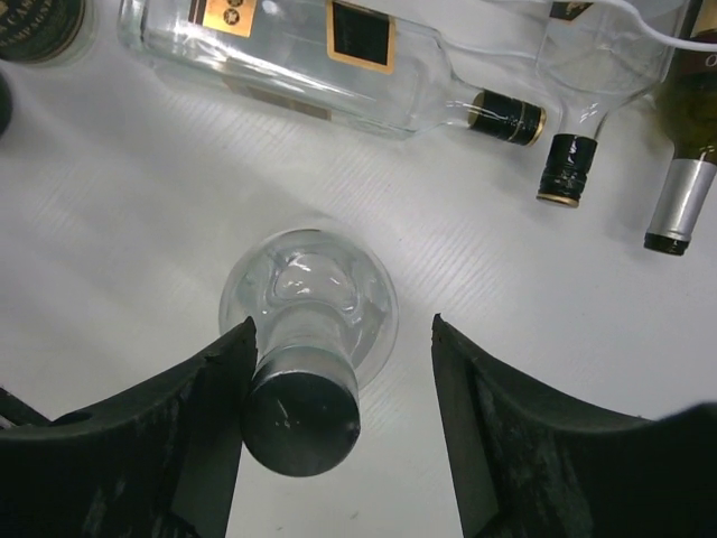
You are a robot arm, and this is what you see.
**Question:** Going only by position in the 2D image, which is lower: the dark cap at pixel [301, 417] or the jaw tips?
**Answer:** the dark cap at pixel [301, 417]

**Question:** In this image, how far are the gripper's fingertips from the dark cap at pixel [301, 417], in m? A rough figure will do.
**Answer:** approx. 0.04 m

